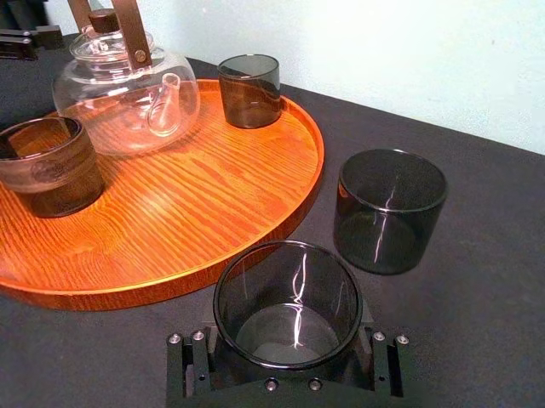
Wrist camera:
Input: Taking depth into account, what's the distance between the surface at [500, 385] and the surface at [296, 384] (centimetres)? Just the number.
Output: 12.0
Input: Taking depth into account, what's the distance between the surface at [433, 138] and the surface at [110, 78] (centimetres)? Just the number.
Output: 32.6
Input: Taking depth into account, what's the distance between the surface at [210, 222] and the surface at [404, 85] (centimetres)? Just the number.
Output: 27.9
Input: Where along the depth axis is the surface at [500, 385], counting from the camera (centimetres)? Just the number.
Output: 17.0
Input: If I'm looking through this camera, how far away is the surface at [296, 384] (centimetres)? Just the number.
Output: 12.2
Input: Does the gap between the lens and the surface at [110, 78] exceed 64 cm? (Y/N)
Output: N
